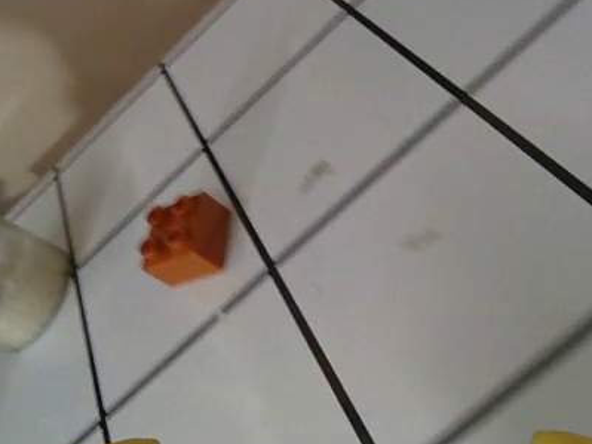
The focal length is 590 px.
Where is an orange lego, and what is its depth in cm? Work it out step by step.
Location: (184, 247)
Endpoints: (184, 196), (184, 281)
Size in the image = 281 - 196 = 85 px
True size: about 3.7 cm
Distance from the camera = focal length * true size / size in the image = 590 * 3.7 / 85 = 25.7 cm
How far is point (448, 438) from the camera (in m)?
0.168
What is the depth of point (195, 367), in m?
0.236
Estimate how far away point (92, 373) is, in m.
0.271
